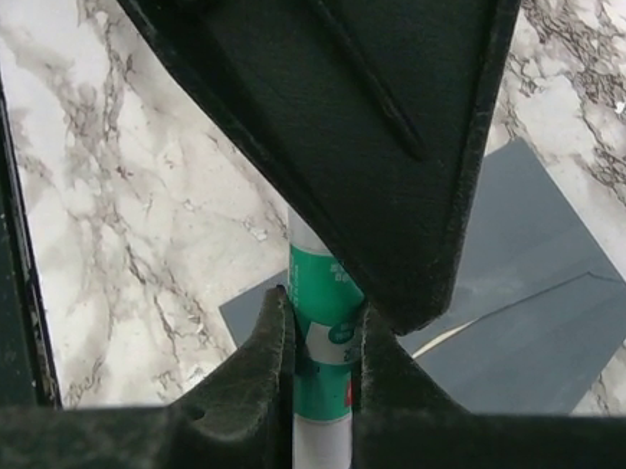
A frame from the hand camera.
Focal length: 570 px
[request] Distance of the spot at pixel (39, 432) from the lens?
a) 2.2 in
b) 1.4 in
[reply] b
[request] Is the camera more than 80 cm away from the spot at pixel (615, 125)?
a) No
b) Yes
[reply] a
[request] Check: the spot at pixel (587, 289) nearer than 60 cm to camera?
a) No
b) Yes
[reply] b
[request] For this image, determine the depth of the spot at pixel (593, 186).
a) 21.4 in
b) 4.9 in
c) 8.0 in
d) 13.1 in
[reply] d
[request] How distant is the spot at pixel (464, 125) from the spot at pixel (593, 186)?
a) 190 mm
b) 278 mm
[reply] b
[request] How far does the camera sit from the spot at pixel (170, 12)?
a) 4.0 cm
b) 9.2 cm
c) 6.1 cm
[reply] b
